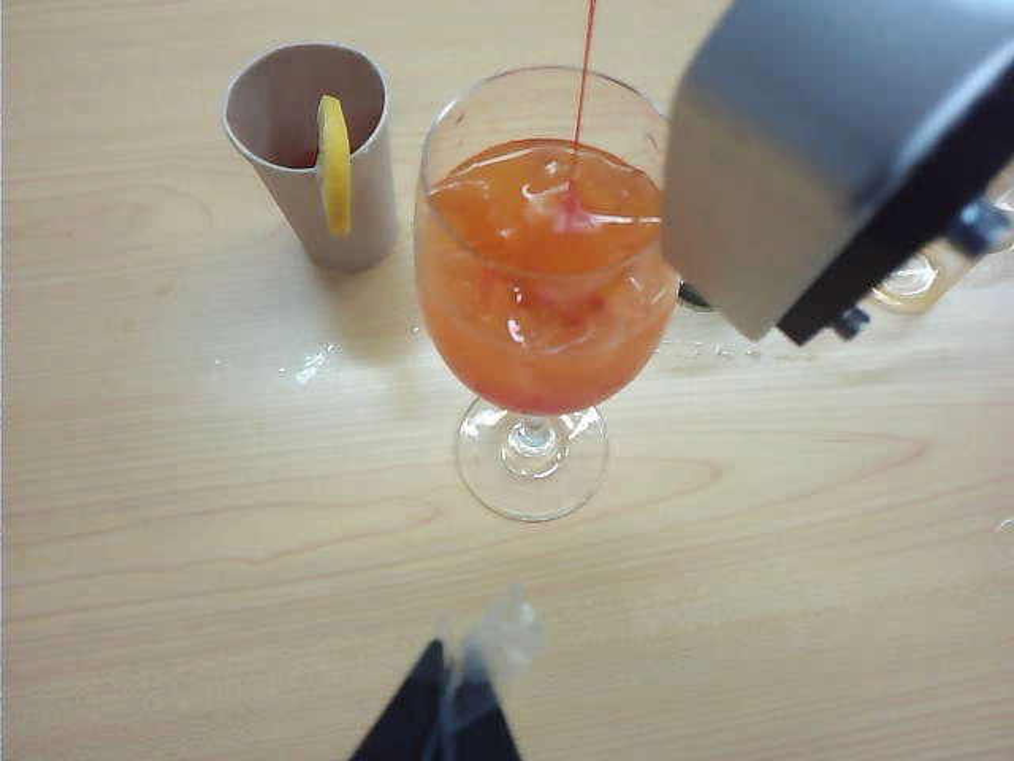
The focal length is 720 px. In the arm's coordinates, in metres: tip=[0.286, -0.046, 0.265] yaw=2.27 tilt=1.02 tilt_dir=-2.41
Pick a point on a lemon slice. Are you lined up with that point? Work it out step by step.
Lemon slice: pixel (333, 133)
Where the gripper would land, going straight down: (512, 751)
Error right in the image ≈ -0.069 m
Error up in the image ≈ 0.203 m
Image right, in the arm's axes = (cos(yaw), sin(yaw)) = (cos(2.27), sin(2.27)) = (-0.644, 0.765)
Image up, in the arm's axes = (-sin(yaw), cos(yaw)) = (-0.765, -0.644)
Move = error right × image right + error up × image up = -0.069 × (-0.644, 0.765) + 0.203 × (-0.765, -0.644) = (-0.111, -0.184) m
Target = tip + move = (0.286, -0.046) + (-0.111, -0.184) = (0.175, -0.230) m
Distance to move = √((-0.111)² + (-0.184)²) = 0.215 m
Lined up (within 0.02 m)? 0.215 ≥ 0.02, so no
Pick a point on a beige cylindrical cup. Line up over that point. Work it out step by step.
Beige cylindrical cup: pixel (270, 111)
Where the gripper would land, going straight down: (512, 751)
Error right in the image ≈ -0.119 m
Error up in the image ≈ 0.265 m
Image right, in the arm's axes = (cos(yaw), sin(yaw)) = (cos(2.27), sin(2.27)) = (-0.644, 0.765)
Image up, in the arm's axes = (-sin(yaw), cos(yaw)) = (-0.765, -0.644)
Move = error right × image right + error up × image up = -0.119 × (-0.644, 0.765) + 0.265 × (-0.765, -0.644) = (-0.126, -0.262) m
Target = tip + move = (0.286, -0.046) + (-0.126, -0.262) = (0.160, -0.308) m
Distance to move = √((-0.126)² + (-0.262)²) = 0.291 m
Lined up to begin with (within 0.02 m)? 0.291 ≥ 0.02, so no
